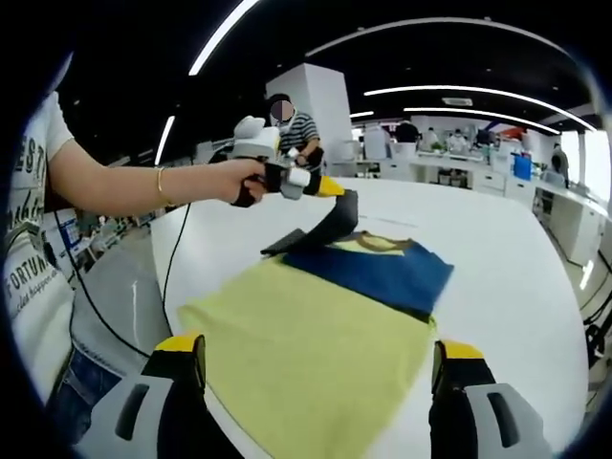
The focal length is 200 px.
(1) From the camera, how far is point x=386, y=337?
A) 21.8 centimeters B) 47.7 centimeters C) 10.0 centimeters D) 4.6 centimeters
Solution: A
(2) farther from camera: point x=410, y=167 than the blue panel at x=373, y=273?
A) Yes B) No
Solution: A
(3) Need depth of point x=399, y=153 from the camera.
A) 1049.6 centimeters B) 99.2 centimeters C) 478.1 centimeters D) 217.7 centimeters
Solution: D
